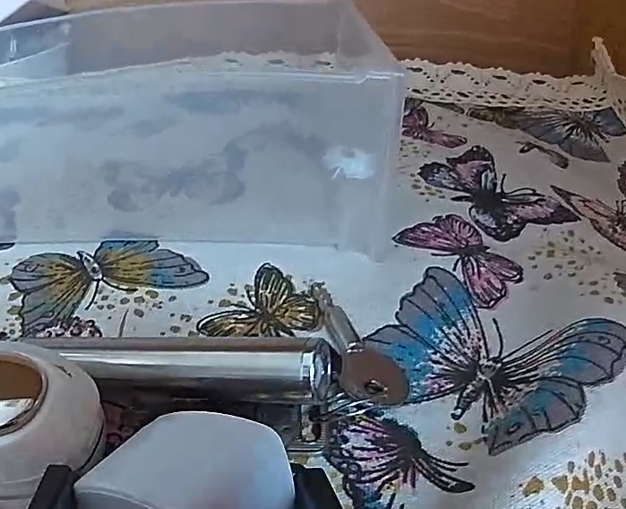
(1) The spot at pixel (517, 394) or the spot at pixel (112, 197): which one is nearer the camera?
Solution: the spot at pixel (517, 394)
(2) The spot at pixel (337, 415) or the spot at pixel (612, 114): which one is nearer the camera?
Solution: the spot at pixel (337, 415)
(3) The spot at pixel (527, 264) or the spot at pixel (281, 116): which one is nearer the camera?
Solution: the spot at pixel (281, 116)
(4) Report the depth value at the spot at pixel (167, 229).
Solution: 21.6 cm
